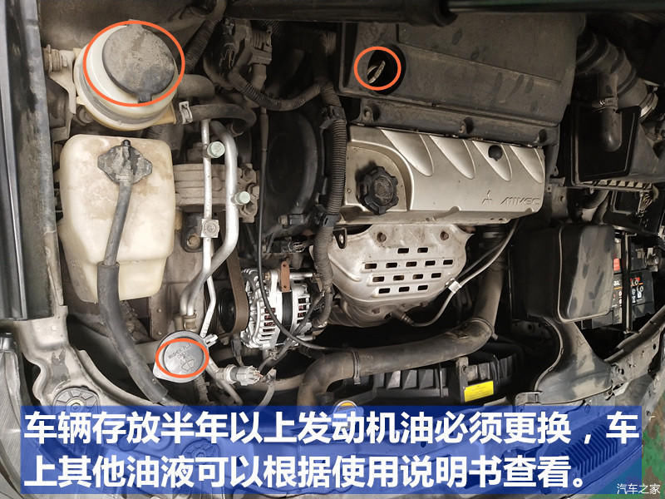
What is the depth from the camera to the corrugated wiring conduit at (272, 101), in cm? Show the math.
Edge pixels: (228, 78), (320, 93)
Actual span parallel to the image plane ≈ 11.6 cm
Span in pixels = √((320 − 228)² + (93 − 78)²) = 93 px
Focal length ≈ 580 px
Distance = focal length × actual span / span in pixels = 580 × 11.6 / 93 = 72.3 cm
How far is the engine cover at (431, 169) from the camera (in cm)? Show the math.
Edge pixels: (345, 173), (545, 188)
Actual span parallel to the image plane ≈ 28.0 cm
Span in pixels = √((545 − 345)² + (188 − 173)²) = 201 px
Distance = focal length × actual span / span in pixels = 580 × 28.0 / 201 = 80.8 cm
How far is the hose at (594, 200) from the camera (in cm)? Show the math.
Edge pixels: (605, 189), (587, 209)
Actual span parallel to the image plane ≈ 5.5 cm
Span in pixels = √((605 − 587)² + (209 − 189)²) = 27 px
Distance = focal length × actual span / span in pixels = 580 × 5.5 / 27 = 118.1 cm
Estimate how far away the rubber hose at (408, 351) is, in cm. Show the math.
Edge pixels: (297, 404), (502, 289)
Actual span parallel to the image plane ≈ 38.7 cm
Span in pixels = √((502 − 297)² + (404 − 289)²) = 235 px
Distance = focal length × actual span / span in pixels = 580 × 38.7 / 235 = 95.5 cm
